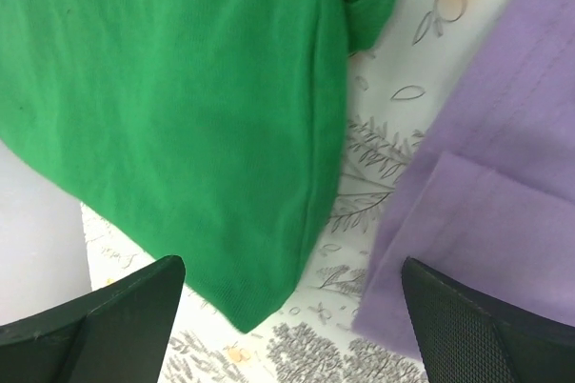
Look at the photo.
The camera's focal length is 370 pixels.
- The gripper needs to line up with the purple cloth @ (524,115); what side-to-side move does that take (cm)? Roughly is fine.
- Roughly 7 cm right for the purple cloth @ (524,115).
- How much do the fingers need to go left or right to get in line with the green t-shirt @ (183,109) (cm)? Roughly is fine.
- That's 5 cm left.
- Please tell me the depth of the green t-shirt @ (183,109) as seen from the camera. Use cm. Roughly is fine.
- 17 cm.
